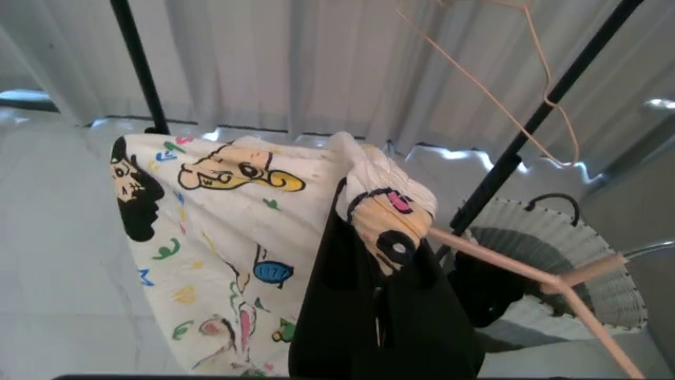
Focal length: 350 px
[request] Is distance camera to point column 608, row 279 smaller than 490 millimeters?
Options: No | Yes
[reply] No
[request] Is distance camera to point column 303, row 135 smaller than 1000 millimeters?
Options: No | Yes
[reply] No
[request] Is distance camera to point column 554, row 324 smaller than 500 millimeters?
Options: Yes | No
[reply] No
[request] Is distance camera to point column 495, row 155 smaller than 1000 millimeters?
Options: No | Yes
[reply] No
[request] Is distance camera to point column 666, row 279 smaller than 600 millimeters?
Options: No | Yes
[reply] No
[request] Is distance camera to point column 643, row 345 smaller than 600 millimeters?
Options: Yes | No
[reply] No
